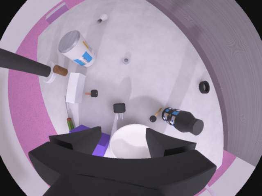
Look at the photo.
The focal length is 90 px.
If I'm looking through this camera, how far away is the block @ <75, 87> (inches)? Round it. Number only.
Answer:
8
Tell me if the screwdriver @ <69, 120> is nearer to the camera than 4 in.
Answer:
nope
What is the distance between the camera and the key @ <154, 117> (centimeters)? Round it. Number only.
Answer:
26
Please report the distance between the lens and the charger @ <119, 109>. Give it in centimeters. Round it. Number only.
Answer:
22
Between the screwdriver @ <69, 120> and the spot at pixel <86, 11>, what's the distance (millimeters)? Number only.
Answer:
526
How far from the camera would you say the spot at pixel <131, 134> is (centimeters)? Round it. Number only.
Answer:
25
